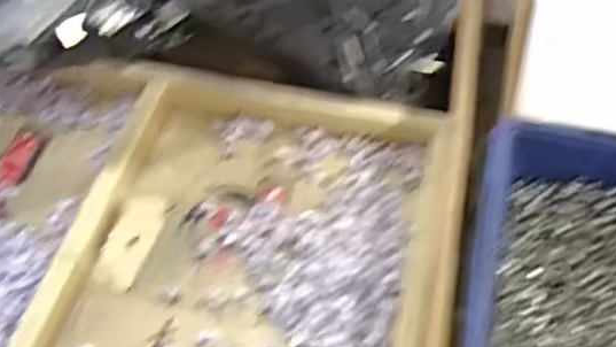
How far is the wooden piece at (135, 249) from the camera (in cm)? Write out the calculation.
Edge pixels: (154, 196), (107, 286)
Actual size ≈ 5.0 cm
Apparent size = √((154 - 107)² + (286 - 196)²) = 102 px
Focal length ≈ 730 px
Depth = focal length · actual size / apparent size = 730 · 5.0 / 102 = 35.8 cm
